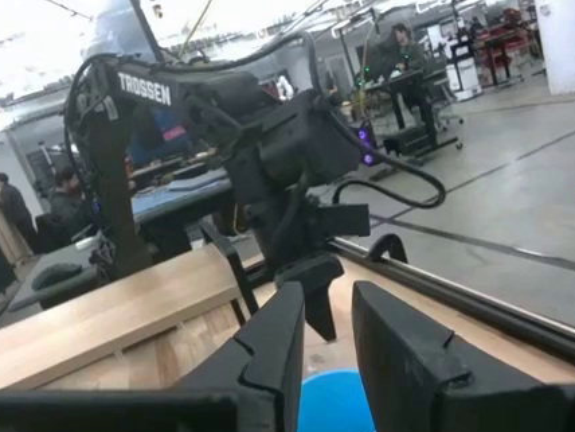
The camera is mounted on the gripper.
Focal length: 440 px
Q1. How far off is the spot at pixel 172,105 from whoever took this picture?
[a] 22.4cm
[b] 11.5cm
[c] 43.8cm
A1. [c]

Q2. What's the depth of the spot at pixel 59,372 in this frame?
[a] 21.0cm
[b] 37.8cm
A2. [b]

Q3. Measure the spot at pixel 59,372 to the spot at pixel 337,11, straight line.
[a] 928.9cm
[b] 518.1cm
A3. [b]

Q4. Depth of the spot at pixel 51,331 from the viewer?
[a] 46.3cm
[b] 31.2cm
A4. [a]

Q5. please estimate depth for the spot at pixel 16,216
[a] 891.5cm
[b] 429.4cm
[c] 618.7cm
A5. [b]

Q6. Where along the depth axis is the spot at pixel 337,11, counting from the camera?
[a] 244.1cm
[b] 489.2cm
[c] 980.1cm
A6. [b]

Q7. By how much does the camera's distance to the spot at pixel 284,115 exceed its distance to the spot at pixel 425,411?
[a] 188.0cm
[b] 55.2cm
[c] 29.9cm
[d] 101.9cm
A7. [c]

